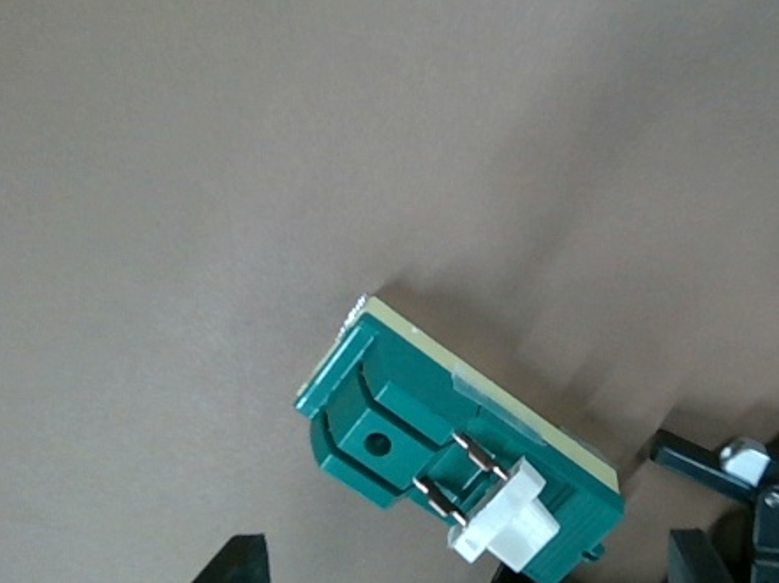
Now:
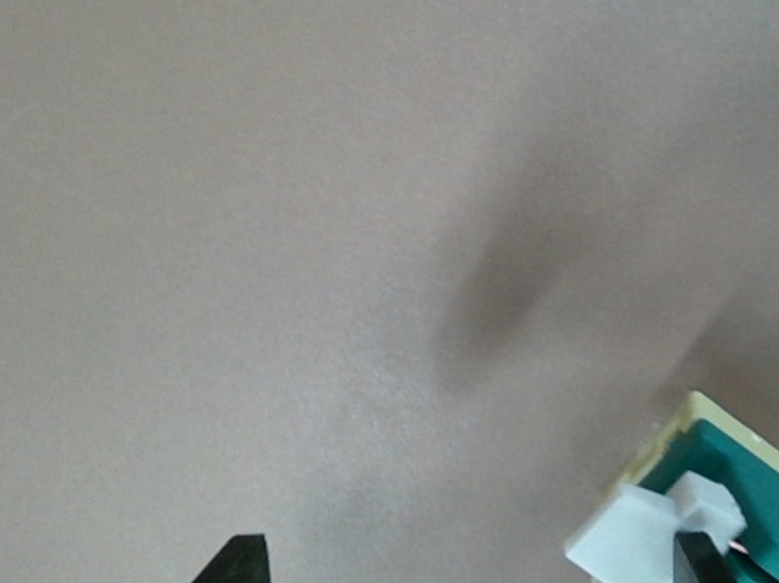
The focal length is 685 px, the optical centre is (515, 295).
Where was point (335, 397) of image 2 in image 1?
[99, 304]
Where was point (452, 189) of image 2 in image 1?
[183, 140]
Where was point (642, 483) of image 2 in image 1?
[325, 359]
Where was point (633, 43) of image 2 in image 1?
[311, 37]
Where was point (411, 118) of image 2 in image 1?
[149, 84]
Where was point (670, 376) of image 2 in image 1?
[354, 284]
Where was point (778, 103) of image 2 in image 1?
[414, 86]
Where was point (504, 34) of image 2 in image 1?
[217, 24]
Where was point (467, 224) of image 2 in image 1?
[197, 167]
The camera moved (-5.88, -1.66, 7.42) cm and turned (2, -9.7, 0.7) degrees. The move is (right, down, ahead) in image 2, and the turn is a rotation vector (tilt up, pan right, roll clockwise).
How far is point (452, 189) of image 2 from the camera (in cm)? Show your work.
Match in image 1: (183, 140)
Lens distortion: small
Corrected for the turn = (183, 140) rotated by (-2, 9.7, -0.7) degrees = (317, 177)
Parallax in x = 317 - 452 = -135 px
Pixels from centre = 317 - 515 = -198 px
Depth = (focal length * move right - pixels from centre * move ahead) / parallax = (685 * (-5.88) - (-198) * 7.42) / (-135) = (-4027.8 - (-1469.16)) / (-135) = -2558.64 / (-135) = 19.0 cm
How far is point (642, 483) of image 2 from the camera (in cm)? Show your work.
Match in image 1: (325, 359)
Lens distortion: small
Corrected for the turn = (325, 359) rotated by (-2, 9.7, -0.7) degrees = (446, 382)
Parallax in x = 446 - 642 = -196 px
Pixels from centre = 446 - 515 = -69 px
Depth = (focal length * move right - pixels from centre * move ahead) / parallax = (685 * (-5.88) - (-69) * 7.42) / (-196) = (-4027.8 - (-511.98)) / (-196) = -3515.82 / (-196) = 17.9 cm
